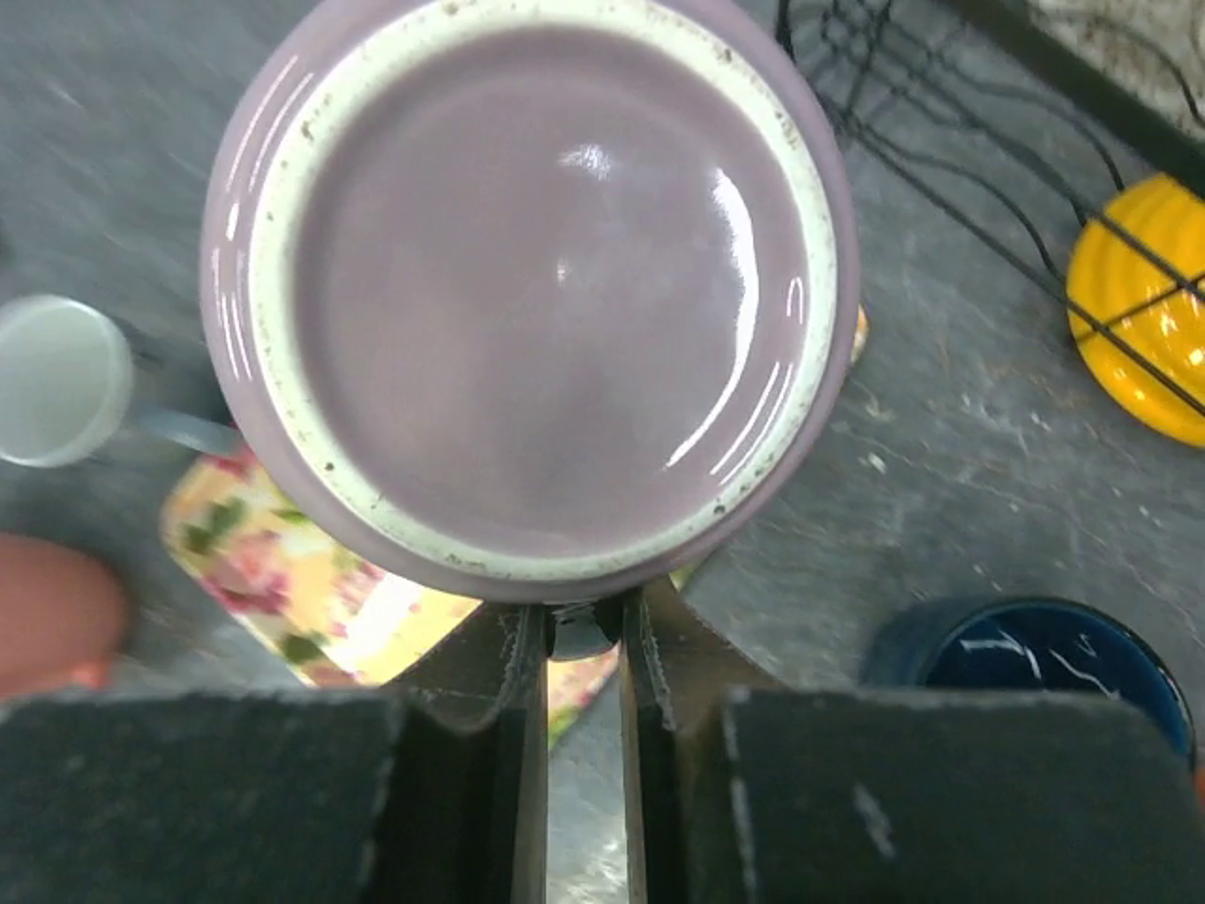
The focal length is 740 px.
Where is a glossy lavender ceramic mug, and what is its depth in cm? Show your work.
Position in the image: (530, 255)
Endpoints: (202, 301), (855, 301)
Apparent size = 855 - 202 = 653 px
Actual size ≈ 7.8 cm
Depth = focal length * actual size / apparent size = 740 * 7.8 / 653 = 8.8 cm
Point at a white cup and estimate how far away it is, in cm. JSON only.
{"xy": [68, 375], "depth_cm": 30.8}
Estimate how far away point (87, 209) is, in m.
0.398
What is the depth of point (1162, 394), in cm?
28.8
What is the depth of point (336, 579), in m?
0.348
